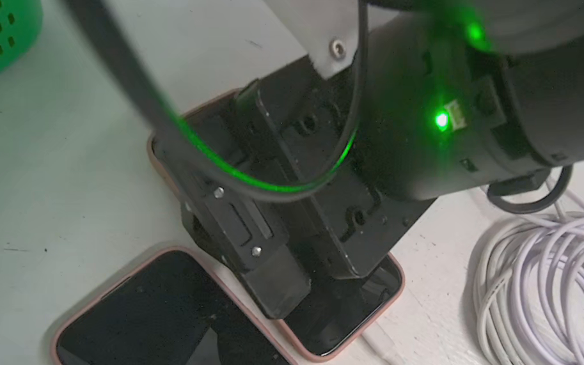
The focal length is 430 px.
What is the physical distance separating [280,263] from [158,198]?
0.358 ft

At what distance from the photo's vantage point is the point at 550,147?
104 millimetres

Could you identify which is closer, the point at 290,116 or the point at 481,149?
the point at 481,149

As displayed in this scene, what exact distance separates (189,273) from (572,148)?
0.17 m

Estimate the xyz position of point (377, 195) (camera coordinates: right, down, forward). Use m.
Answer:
(0.031, 0.005, 0.149)

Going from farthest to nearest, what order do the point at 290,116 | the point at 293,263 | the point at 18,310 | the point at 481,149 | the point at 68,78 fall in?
1. the point at 68,78
2. the point at 18,310
3. the point at 293,263
4. the point at 290,116
5. the point at 481,149

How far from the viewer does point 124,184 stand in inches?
9.45

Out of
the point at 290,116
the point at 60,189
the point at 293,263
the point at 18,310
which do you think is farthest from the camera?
the point at 60,189

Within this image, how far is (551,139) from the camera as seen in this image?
0.10 m

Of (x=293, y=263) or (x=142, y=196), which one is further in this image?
(x=142, y=196)

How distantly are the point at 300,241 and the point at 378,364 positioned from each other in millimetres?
102

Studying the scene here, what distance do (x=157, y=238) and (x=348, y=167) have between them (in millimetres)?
126

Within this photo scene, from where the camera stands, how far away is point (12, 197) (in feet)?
0.74

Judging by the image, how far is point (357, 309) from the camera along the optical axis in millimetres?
216

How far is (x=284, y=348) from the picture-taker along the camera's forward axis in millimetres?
205

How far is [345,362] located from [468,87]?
154 mm

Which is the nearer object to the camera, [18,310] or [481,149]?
[481,149]

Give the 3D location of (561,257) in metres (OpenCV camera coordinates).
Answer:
(0.167, 0.043, 0.247)

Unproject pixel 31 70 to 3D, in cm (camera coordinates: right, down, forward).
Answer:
(-14.1, -5.5, 26.1)

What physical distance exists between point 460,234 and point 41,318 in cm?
23.2

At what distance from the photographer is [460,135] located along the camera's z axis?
115mm

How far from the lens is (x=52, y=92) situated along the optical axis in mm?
257

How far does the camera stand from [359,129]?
13.8 cm
